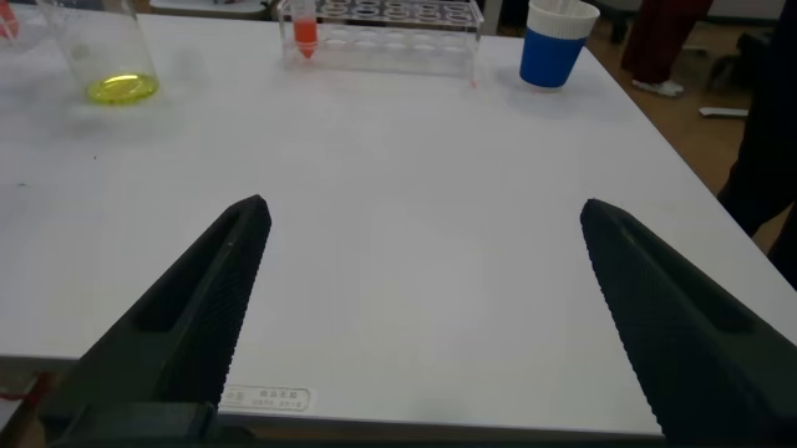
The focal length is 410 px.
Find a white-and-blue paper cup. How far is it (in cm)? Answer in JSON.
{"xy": [557, 31], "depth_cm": 44.1}
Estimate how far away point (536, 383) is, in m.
0.23
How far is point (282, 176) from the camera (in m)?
0.35
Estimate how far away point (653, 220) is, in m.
0.34
